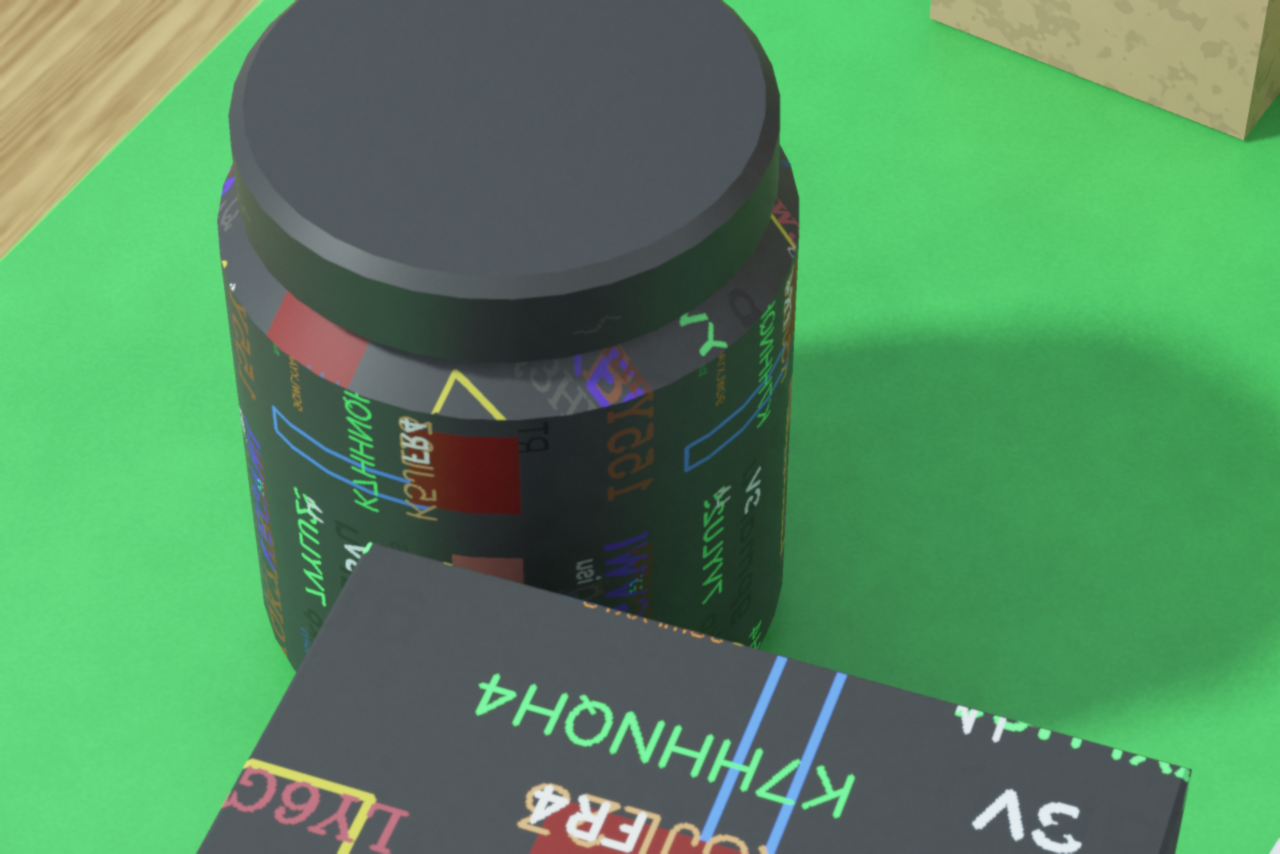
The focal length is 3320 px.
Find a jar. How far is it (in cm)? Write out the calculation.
Location: (515, 302)
Edges: (230, 339), (795, 311)
Apparent span = sqrt((795 - 230)^2 + (339 - 311)^2) = 566 px
Real span: about 7.4 cm
Distance = focal length * real span / apparent span = 3320 * 7.4 / 566 = 43.4 cm
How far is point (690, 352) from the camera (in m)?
0.42
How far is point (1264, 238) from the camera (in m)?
0.55
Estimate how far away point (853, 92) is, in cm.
57.1
